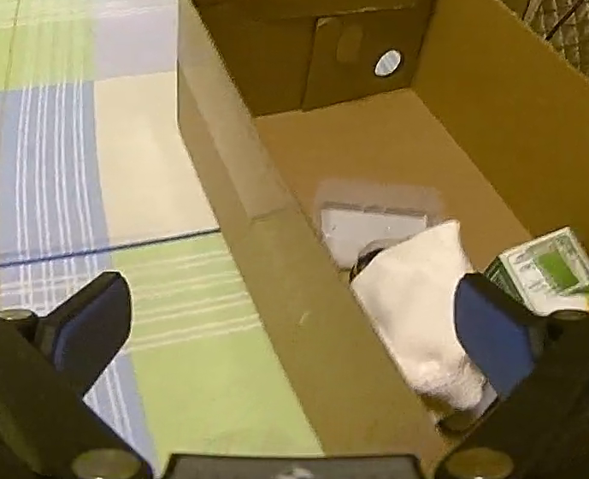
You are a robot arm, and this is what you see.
distance from camera to the small green-and-white carton at <556, 269> (metres)?

approx. 0.353m

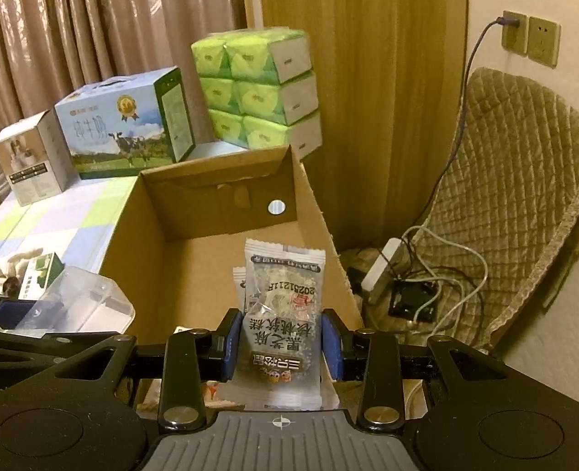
distance from camera to the quilted chair at <519, 202> (metres)?

approx. 0.542m

